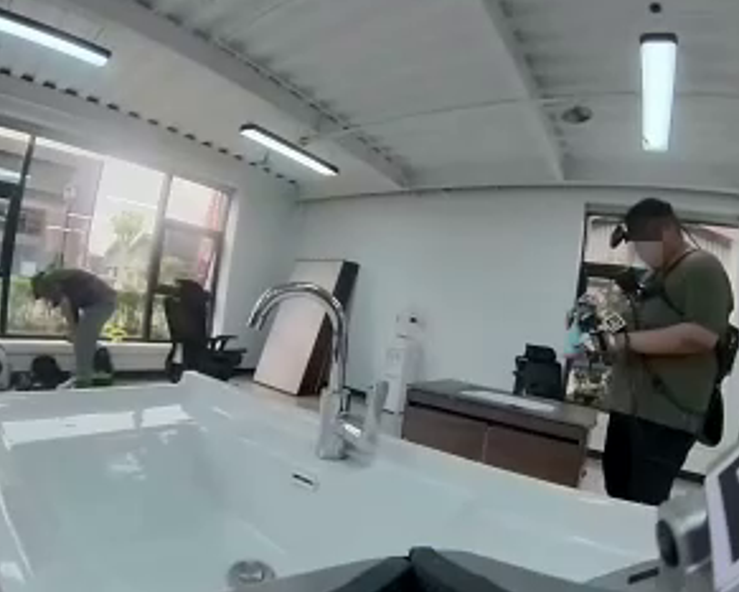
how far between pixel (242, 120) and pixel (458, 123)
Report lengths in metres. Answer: Estimated: 1.99 m.
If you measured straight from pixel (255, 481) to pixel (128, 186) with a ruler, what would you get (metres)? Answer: Around 4.23 m, point to point.
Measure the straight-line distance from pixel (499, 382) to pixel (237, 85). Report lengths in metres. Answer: About 3.37 m.
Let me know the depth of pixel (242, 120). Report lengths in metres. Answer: 3.55 m.
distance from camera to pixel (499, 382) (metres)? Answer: Looks like 3.57 m.
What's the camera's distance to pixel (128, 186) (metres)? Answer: 3.74 m or so.
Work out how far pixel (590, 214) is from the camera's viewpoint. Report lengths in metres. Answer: Maybe 3.40 m.
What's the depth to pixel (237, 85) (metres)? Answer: 2.61 m.
